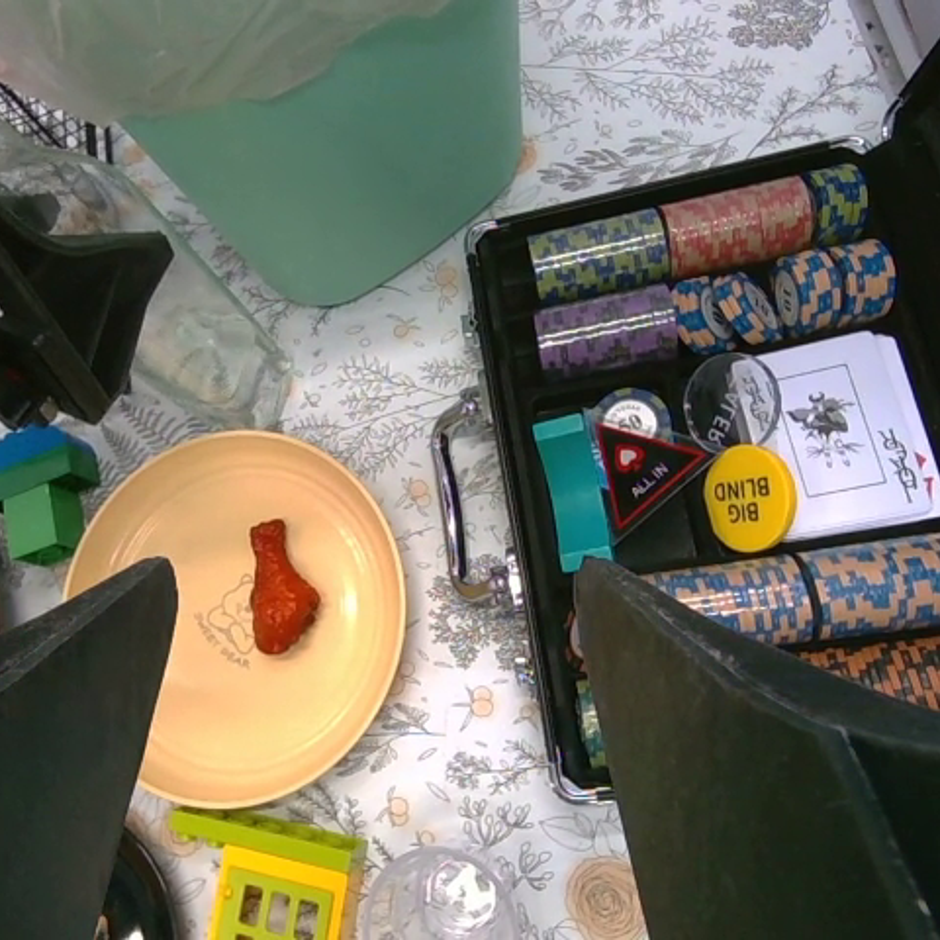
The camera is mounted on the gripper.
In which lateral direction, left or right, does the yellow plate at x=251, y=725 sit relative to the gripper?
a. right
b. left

b

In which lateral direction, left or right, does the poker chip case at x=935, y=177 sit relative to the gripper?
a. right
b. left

a

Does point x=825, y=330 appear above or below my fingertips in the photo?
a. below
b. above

b

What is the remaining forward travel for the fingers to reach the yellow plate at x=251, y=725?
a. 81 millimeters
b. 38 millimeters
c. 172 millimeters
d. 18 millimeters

a

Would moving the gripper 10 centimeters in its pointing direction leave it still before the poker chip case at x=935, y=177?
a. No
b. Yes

b

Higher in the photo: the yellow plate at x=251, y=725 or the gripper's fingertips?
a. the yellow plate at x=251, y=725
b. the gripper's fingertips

b

